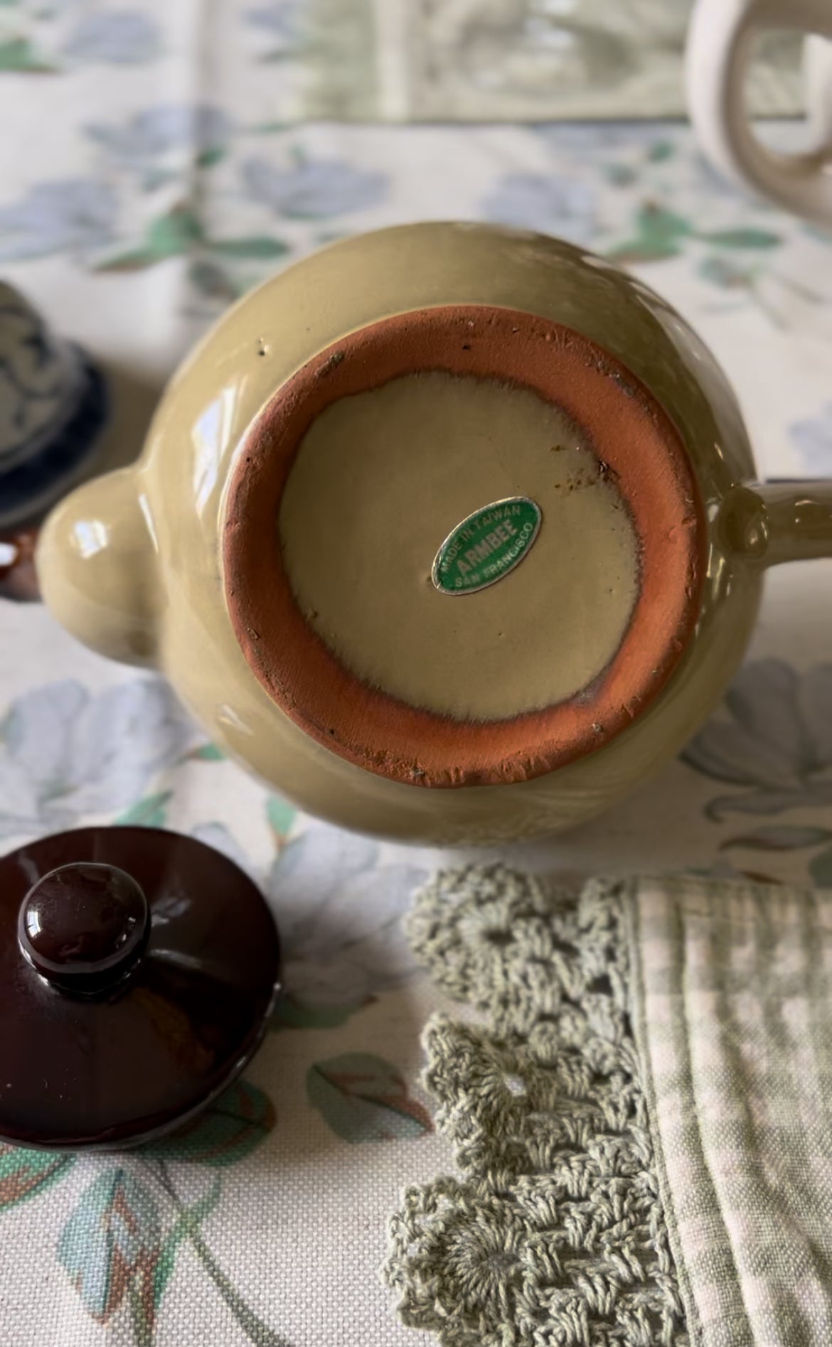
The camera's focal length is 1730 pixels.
depth reading for the teapot base:
11.9 inches
distance from camera to the terracotta unglazed foot ring:
11.9 inches
range to the spot at (577,664):
12.1 inches
the spot at (825,950) depth from viewpoint:
13.2 inches
